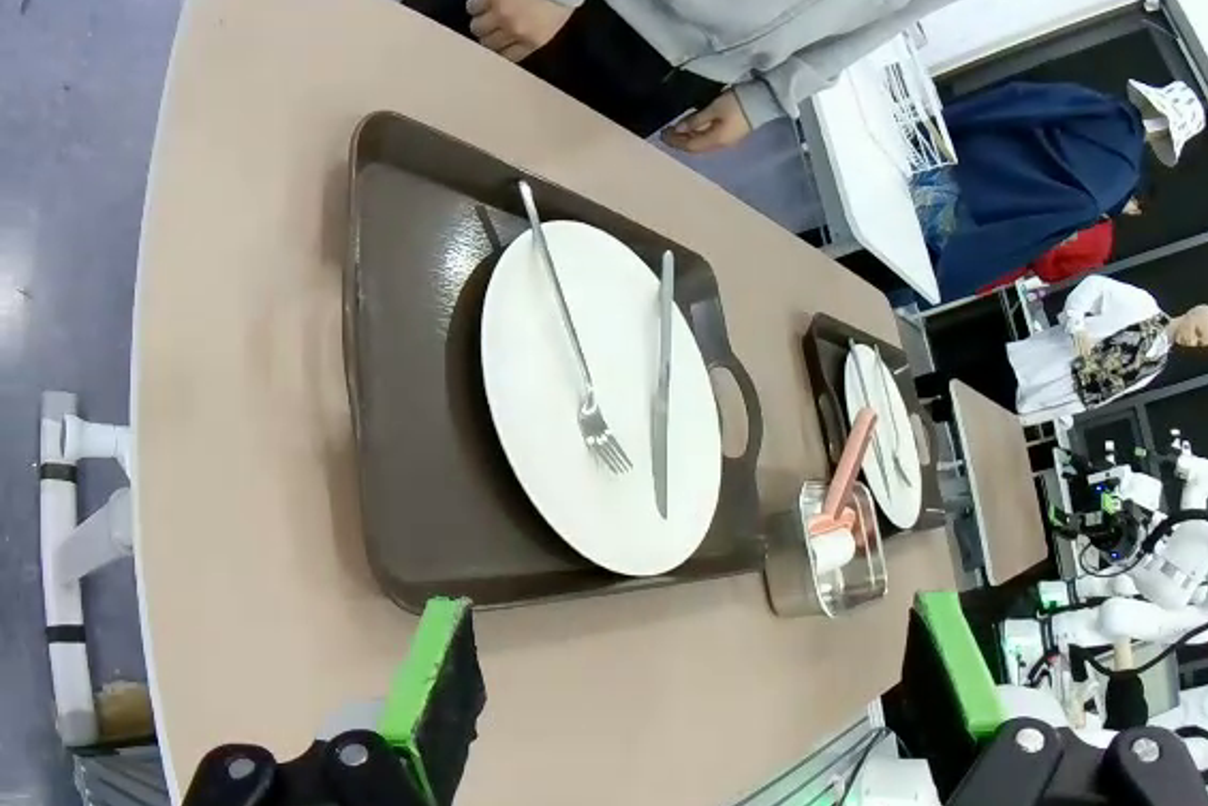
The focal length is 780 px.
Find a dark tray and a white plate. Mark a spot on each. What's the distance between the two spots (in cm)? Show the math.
Dark tray: at (454, 527), depth ≈ 41.3 cm
White plate: at (901, 503), depth ≈ 102.6 cm
Difference in the image plane ≈ 43.0 cm
Depth difference = 102.6 − 41.3 = 61.3 cm
Straight-line distance = √(difference in the image plane² + depth difference²) = √(43.0² + 61.3²) = 74.9 cm
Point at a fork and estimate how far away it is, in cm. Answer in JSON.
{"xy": [601, 441], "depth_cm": 52.0}
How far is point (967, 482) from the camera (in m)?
2.134
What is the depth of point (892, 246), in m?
1.505
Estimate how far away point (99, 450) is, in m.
0.921
